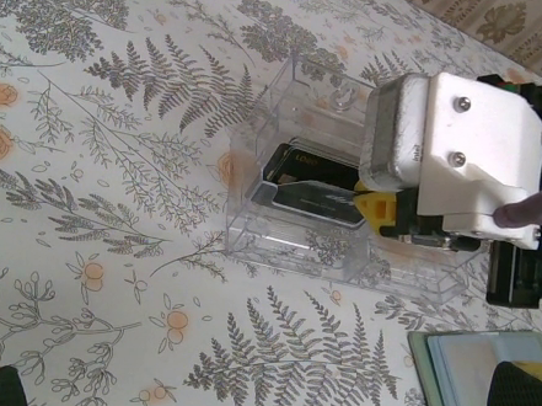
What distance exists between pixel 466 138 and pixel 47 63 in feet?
0.947

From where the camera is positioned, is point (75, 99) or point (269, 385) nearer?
point (269, 385)

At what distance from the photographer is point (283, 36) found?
0.483m

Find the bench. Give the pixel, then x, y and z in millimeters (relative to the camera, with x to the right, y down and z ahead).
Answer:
[33,223], at (-140, 12, 274)

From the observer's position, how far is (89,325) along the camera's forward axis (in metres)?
0.262

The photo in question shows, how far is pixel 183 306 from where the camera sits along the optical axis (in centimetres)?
29.4

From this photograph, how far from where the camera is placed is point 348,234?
1.164 ft

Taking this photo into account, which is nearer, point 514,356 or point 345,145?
point 345,145

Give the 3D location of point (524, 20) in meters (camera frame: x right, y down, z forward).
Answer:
(0.372, -0.269, 0.723)

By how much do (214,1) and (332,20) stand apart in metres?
0.150

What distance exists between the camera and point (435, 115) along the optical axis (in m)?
0.167

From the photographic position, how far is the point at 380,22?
0.593 meters

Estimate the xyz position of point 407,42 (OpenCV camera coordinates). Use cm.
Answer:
(16.8, -19.8, 60.1)

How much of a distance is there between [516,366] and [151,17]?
1.302 ft

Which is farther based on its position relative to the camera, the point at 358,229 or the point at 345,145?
the point at 358,229

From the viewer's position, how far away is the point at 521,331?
1.419 ft

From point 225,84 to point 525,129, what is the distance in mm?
272

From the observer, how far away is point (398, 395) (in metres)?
0.339
